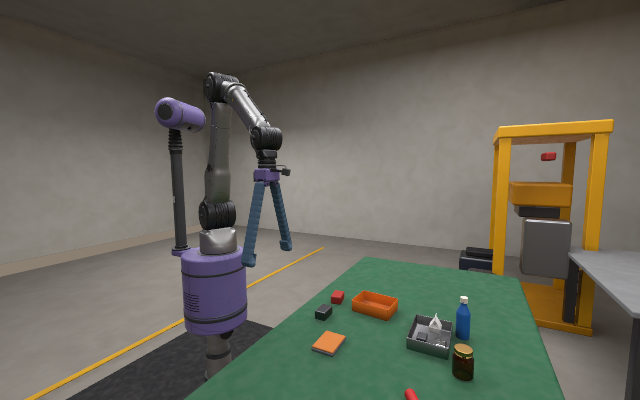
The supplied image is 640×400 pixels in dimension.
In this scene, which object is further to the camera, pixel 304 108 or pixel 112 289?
pixel 304 108

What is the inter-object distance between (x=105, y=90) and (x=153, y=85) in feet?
3.751

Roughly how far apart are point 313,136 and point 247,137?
2042mm

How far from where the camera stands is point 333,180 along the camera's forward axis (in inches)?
265.80

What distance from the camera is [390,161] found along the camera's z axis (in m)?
6.088

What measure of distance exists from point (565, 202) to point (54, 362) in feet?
16.011

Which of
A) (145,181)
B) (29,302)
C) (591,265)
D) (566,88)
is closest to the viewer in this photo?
(591,265)

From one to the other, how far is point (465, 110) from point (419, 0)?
201.8 cm

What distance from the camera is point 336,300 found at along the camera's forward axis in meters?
1.580

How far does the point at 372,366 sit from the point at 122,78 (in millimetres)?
7891

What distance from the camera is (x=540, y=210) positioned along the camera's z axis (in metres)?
3.079

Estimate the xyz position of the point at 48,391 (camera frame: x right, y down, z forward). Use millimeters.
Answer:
(-1948, 1374, 2086)

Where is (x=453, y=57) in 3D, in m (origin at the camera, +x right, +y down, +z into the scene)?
(2.461, -2.626, 5.360)

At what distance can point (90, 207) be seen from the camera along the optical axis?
609.1 centimetres

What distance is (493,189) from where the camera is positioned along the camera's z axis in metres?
3.823

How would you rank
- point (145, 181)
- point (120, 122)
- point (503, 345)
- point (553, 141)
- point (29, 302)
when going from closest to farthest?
point (503, 345)
point (553, 141)
point (29, 302)
point (120, 122)
point (145, 181)

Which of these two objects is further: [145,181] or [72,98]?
[145,181]

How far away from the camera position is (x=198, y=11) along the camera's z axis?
4818 millimetres

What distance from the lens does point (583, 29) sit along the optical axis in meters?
4.493

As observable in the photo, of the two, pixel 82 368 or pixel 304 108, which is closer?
pixel 82 368

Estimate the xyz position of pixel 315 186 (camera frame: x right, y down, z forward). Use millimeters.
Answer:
(-108, -325, 6992)

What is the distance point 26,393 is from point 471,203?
612.5 centimetres

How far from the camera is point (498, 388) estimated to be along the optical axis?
97.4 centimetres
